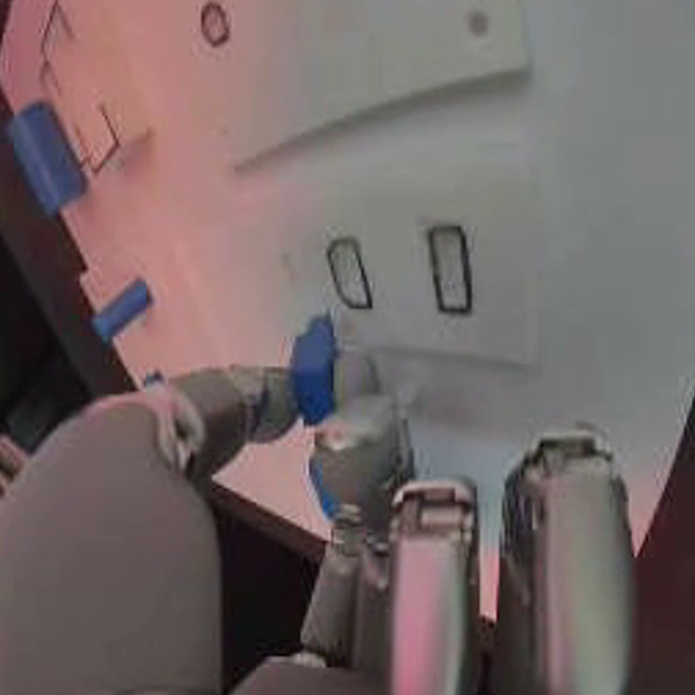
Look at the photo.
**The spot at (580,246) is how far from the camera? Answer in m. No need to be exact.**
0.10 m

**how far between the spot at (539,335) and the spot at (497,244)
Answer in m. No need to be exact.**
0.03 m

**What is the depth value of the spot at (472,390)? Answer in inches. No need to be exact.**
5 in

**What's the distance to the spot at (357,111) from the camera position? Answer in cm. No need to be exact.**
11 cm

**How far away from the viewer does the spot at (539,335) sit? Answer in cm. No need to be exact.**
11 cm

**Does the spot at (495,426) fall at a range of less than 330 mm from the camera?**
yes

